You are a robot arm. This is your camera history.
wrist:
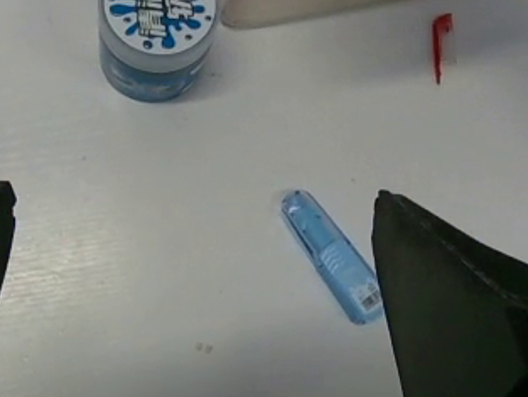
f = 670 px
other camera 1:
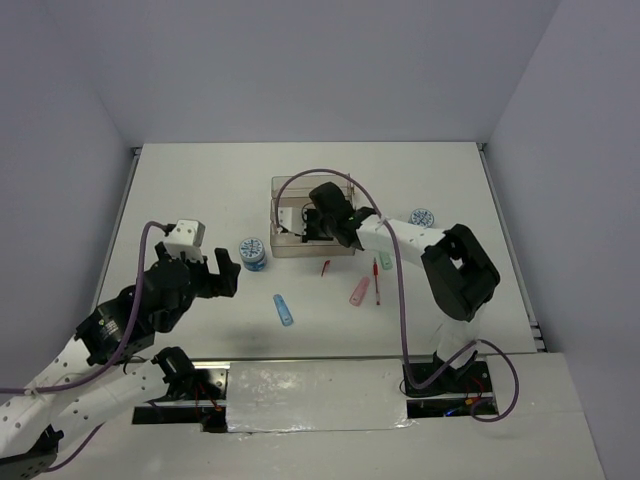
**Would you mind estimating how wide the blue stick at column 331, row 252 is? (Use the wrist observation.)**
Around 2.6 cm.

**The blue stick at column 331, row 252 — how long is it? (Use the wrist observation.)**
Around 8.6 cm.

